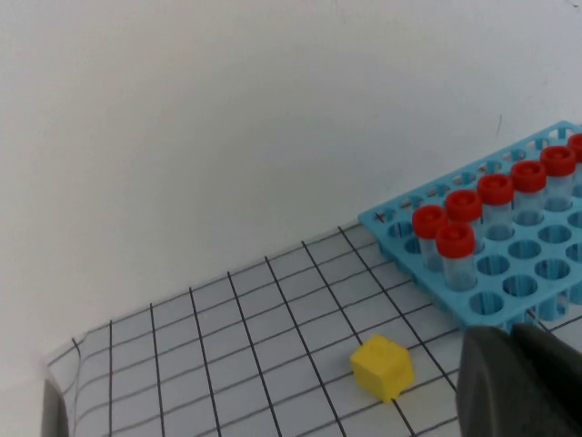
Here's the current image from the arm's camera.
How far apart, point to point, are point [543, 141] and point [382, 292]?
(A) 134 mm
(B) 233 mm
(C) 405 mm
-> B
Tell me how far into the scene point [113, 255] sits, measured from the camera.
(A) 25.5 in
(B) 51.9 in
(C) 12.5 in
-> A
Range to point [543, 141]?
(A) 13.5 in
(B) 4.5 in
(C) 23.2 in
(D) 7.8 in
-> C
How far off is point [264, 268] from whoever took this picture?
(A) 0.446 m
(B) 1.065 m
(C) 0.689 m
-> C
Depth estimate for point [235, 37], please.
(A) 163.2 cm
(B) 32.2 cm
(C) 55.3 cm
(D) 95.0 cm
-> C
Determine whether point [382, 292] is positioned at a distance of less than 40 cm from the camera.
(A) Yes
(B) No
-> B
